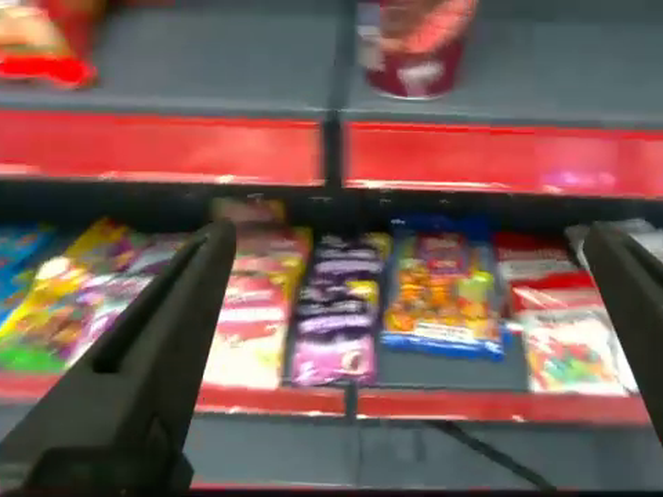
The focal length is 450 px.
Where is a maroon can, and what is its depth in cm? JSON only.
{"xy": [412, 29], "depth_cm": 24.7}
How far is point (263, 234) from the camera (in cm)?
70.0
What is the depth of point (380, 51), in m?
0.264
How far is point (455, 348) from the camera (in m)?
0.589
